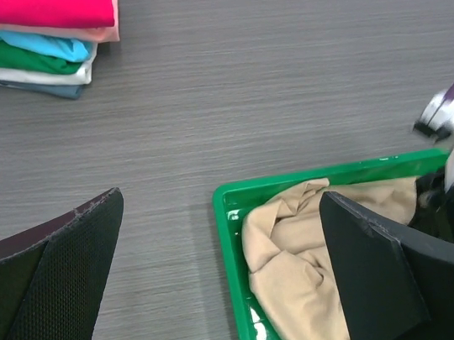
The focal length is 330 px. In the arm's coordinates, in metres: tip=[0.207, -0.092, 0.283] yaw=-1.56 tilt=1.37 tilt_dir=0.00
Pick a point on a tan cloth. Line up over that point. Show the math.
Tan cloth: at (286, 253)
Going straight down, the gripper lands at: (217, 283)
Error right in the picture ≈ 0.074 m
Error up in the picture ≈ 0.025 m
Picture right, in the arm's axes = (cos(yaw), sin(yaw)) = (cos(-1.56), sin(-1.56)) = (0.011, -1.000)
Picture up, in the arm's axes = (-sin(yaw), cos(yaw)) = (1.000, 0.011)
Move = error right × picture right + error up × picture up = 0.074 × (0.011, -1.000) + 0.025 × (1.000, 0.011) = (0.026, -0.074) m
Target = tip + move = (0.207, -0.092) + (0.026, -0.074) = (0.233, -0.166) m
Distance to move = √(0.026² + (-0.074)²) = 0.078 m
Lined up to begin with (within 0.02 m)? 0.078 ≥ 0.02, so no
